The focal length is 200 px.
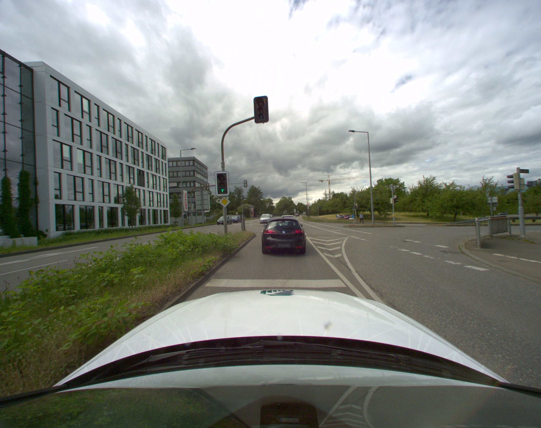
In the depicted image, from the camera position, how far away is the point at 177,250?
5.66 metres

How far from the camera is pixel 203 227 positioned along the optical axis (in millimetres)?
27647

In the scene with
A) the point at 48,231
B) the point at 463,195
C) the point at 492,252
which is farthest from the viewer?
the point at 463,195

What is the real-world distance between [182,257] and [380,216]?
145 ft

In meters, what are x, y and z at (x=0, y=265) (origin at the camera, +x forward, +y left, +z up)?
(7.05, 9.55, -1.80)

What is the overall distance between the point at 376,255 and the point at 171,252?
6.88 metres

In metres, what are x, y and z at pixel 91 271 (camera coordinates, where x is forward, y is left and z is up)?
(4.09, 3.70, -1.18)

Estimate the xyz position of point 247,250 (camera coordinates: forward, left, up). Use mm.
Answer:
(8968, 1189, -1623)

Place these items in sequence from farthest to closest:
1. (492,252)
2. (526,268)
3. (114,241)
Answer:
1. (114,241)
2. (492,252)
3. (526,268)

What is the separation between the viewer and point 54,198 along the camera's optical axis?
72.5 feet

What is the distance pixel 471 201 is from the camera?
3106 centimetres

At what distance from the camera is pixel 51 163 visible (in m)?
22.0

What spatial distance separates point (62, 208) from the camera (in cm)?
2709

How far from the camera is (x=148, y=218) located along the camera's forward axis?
1536 inches

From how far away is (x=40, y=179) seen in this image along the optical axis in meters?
21.6

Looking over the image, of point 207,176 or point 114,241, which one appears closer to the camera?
point 114,241

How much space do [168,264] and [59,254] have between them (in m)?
7.84

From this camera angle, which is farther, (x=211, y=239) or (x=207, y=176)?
(x=207, y=176)

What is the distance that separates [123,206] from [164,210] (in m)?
19.2

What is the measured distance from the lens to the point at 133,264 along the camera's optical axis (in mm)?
4722

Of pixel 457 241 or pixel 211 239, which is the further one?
pixel 457 241

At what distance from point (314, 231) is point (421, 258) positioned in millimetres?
10810

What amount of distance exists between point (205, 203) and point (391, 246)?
29.9m
